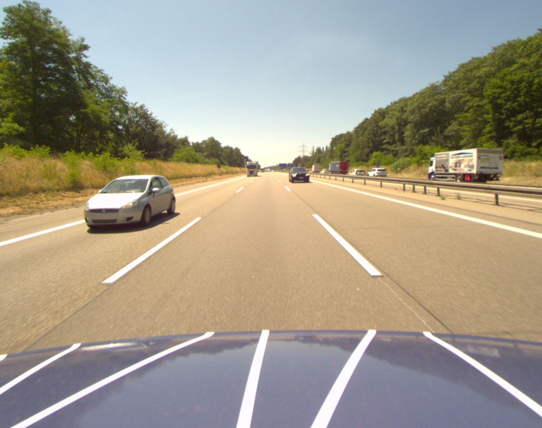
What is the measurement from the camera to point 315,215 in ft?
36.4

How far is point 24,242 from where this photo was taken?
8.33 meters

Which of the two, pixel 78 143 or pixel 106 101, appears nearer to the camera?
pixel 78 143

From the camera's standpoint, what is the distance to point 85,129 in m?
39.4

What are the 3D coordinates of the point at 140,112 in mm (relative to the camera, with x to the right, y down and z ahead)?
(-31979, -24727, 73353)

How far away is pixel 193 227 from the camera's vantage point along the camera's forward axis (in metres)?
9.66

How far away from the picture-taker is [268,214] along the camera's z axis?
11.4 metres

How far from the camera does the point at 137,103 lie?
7374 cm

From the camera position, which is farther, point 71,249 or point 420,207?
point 420,207

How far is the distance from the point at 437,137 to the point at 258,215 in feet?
259

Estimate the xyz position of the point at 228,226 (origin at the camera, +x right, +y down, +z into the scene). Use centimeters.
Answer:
(-126, 34, 939)

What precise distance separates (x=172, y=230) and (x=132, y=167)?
898 inches

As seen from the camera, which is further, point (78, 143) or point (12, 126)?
point (78, 143)

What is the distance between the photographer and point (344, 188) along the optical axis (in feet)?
78.9

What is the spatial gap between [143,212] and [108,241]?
125cm

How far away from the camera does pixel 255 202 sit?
1585 cm

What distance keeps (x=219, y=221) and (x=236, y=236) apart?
101 inches

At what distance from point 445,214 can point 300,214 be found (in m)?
4.72

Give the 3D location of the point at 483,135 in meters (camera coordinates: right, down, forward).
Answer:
(43.66, -16.25, 63.93)

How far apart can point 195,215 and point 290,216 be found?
11.9 ft

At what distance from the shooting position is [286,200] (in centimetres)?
1640

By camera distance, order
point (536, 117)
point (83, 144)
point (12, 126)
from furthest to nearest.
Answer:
point (536, 117) > point (83, 144) > point (12, 126)

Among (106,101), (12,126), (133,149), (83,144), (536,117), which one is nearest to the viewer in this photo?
(12,126)
